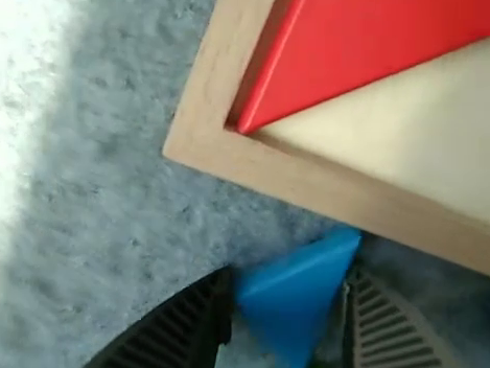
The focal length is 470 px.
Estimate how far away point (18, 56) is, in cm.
9.5
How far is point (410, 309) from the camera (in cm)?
10.3
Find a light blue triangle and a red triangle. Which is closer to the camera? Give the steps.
Light blue triangle: at (286, 294), depth ≈ 11.0 cm
Red triangle: at (370, 15), depth ≈ 8.5 cm
Compare the depths: 8.5 < 11.0
Answer: red triangle
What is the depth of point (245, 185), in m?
0.099
